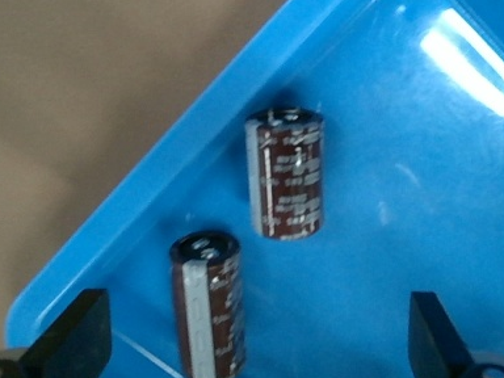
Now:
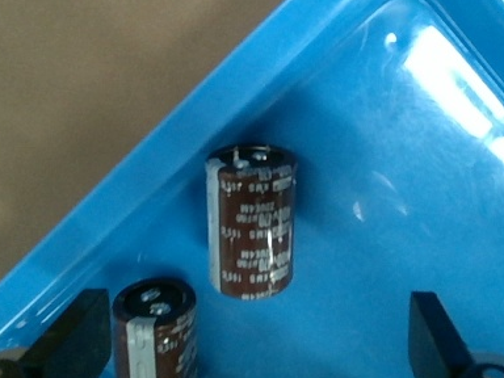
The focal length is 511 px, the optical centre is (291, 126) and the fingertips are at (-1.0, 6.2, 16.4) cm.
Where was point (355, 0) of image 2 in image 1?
out of view
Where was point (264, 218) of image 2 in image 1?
[297, 168]
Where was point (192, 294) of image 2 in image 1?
[236, 242]
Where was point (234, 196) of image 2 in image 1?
[271, 149]
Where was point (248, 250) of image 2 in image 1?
[285, 196]
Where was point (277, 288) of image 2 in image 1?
[311, 230]
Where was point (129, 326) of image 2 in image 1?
[185, 267]
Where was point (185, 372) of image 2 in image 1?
[233, 309]
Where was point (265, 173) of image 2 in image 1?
[297, 128]
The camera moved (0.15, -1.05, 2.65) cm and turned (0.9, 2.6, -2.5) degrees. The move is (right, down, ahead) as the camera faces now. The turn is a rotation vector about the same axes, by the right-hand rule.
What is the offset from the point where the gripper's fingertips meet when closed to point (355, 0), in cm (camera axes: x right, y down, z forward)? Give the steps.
In image 1: out of view, so can't triangulate
Depth ≈ 14.4 cm
Right of the camera = (x - centre x) × depth / focal length = (355 - 291) × 14.4 / 511 = 1.8 cm
Down from the camera = (y - centre y) × depth / focal length = (0 - 126) × 14.4 / 511 = -3.6 cm
Offset = (right, down, depth) - fingertips = (1.8, -3.6, 14.4) - (-1.0, 6.2, 16.4) = (2.8, -9.8, -2.0) cm
If I closed now, would that point be between the fingertips? no
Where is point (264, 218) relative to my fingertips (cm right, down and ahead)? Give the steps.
In image 1: (297, 168)
Lens distortion: small
Without the rotation = (297, 168) rotated by (-0.9, -2.6, 2.5) degrees = (272, 176)
Parallax in y = 176 - 218 = -42 px
Pixels from centre = 176 - 126 = 50 px
Depth = (focal length × move down - pixels from centre × move ahead) / parallax = (511 × (-1.05) - 50 × 2.65) / (-42) = (-536.55 - 132.5) / (-42) = -669.05 / (-42) = 15.9 cm
Right of the camera = (x - centre x) × depth / focal length = (264 - 291) × 15.9 / 511 = -0.8 cm
Down from the camera = (y - centre y) × depth / focal length = (218 - 126) × 15.9 / 511 = 2.9 cm
Offset = (right, down, depth) - fingertips = (-0.8, 2.9, 15.9) - (-1.0, 6.2, 16.4) = (0.2, -3.3, -0.5) cm
If I closed now, would that point be between the fingertips? no
